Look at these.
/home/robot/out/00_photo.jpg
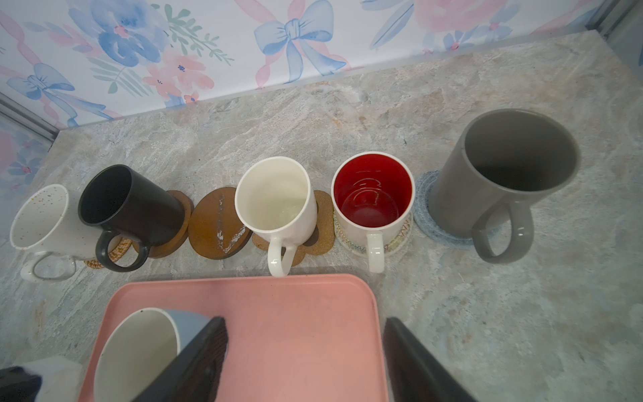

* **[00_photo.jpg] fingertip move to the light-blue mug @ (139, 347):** 17.0 centimetres to the left, 13.8 centimetres down, 7.9 centimetres forward.
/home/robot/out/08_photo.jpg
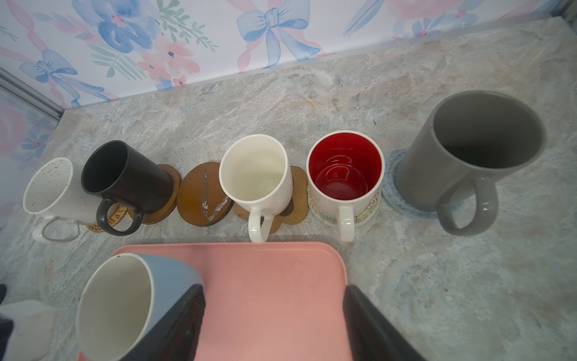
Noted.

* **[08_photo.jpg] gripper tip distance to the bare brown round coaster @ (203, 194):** 29.4 centimetres.
